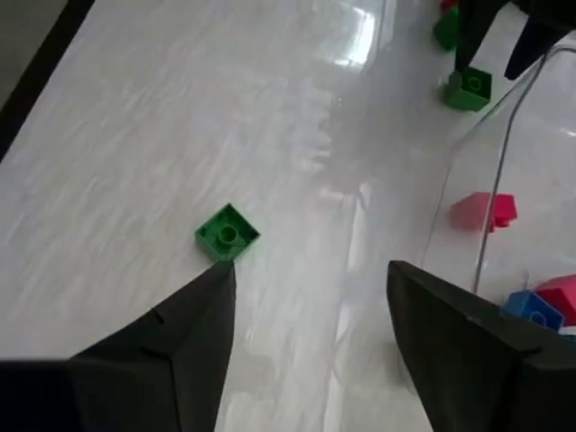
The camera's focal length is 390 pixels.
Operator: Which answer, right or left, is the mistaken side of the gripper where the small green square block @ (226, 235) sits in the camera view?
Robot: right
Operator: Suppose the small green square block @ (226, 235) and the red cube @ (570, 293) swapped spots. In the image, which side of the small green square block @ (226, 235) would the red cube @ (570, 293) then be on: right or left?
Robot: left
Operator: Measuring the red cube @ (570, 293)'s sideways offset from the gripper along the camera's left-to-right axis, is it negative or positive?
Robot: positive
